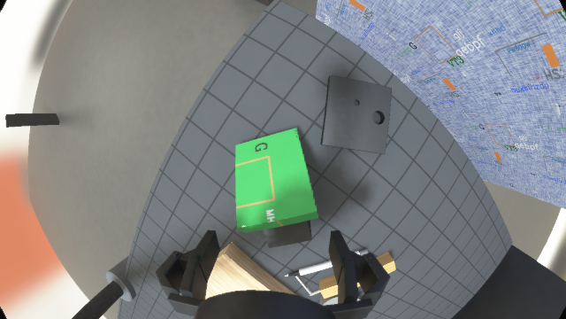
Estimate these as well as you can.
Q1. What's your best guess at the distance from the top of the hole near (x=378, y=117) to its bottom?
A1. 0.012 m

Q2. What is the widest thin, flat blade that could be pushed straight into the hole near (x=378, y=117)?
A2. 0.015 m

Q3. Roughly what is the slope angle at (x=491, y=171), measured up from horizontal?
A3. 90°

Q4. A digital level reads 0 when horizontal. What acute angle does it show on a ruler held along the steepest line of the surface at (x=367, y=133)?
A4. 0°

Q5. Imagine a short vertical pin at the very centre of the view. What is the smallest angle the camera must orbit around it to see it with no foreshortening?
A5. 81°

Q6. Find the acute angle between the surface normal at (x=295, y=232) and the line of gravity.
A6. 0°

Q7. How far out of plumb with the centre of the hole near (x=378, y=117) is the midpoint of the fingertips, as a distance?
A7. 0.151 m

